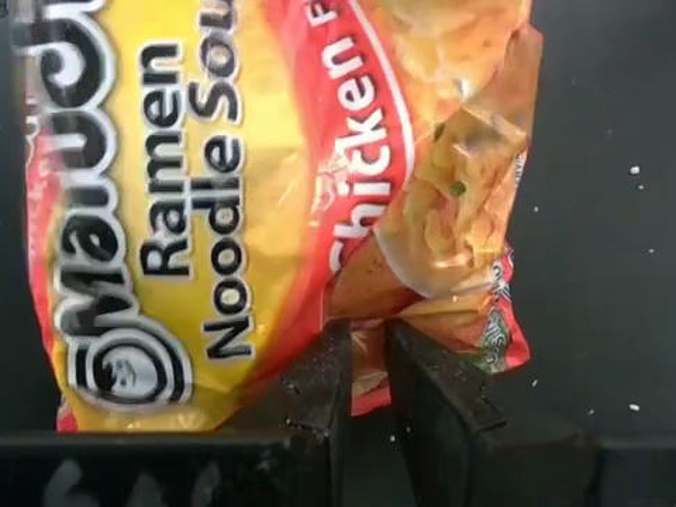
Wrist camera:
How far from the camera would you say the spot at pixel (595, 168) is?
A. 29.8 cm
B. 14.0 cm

B.

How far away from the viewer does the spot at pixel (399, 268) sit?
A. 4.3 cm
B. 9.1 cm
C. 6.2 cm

B.

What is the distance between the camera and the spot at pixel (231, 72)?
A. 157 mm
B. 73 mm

B.

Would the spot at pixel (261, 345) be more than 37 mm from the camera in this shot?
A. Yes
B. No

A.

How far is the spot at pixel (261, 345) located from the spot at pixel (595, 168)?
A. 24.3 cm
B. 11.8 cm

B.

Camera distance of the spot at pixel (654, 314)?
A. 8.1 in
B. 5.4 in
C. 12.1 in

B.

